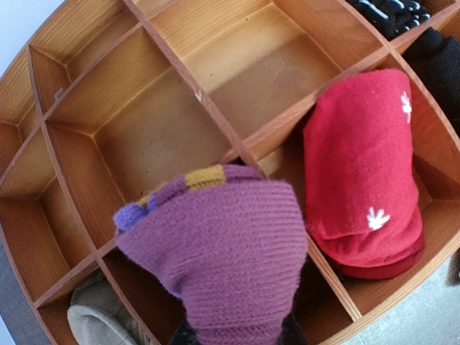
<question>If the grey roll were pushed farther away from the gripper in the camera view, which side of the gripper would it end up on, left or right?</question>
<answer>left</answer>
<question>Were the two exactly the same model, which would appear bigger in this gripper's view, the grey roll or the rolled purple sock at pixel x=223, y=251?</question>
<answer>the rolled purple sock</answer>
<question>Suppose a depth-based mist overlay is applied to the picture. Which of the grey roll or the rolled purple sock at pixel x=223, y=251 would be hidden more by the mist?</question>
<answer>the grey roll</answer>
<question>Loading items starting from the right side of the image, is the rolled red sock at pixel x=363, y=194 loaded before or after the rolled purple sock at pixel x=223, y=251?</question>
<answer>before</answer>
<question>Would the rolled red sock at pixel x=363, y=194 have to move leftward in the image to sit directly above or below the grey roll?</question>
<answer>yes</answer>
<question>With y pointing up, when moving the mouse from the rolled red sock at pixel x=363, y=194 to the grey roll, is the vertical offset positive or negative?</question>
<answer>negative</answer>
